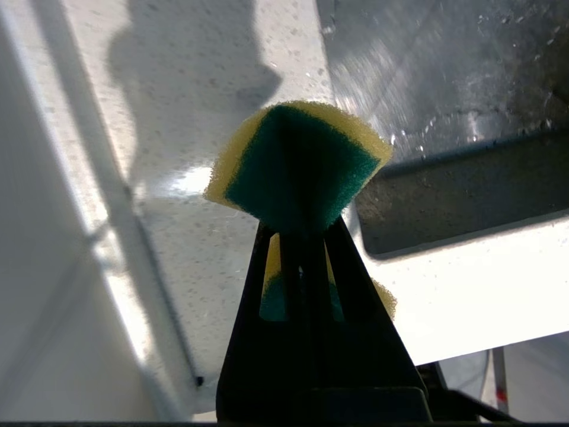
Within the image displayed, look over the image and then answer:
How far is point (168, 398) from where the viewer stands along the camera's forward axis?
0.889 ft

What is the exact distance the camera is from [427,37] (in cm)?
45.9

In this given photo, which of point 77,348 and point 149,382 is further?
point 149,382

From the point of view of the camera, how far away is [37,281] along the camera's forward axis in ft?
0.62

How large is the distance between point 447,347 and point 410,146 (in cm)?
24.1

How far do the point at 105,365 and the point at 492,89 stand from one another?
48.7 centimetres

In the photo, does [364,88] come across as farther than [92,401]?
Yes

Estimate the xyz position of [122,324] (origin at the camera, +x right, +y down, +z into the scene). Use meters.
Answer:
(-0.109, 0.075, 0.254)

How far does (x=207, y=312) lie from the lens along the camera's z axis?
11.45 inches

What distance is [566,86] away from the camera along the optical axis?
46.5 centimetres

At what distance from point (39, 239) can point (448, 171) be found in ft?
1.24

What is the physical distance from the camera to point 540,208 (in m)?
0.30

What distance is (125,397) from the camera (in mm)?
236

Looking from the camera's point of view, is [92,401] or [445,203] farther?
[445,203]

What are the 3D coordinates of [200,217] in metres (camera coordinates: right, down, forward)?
(-0.060, 0.003, 0.274)

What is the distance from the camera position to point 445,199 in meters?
0.35

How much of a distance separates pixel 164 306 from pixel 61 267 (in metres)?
0.09
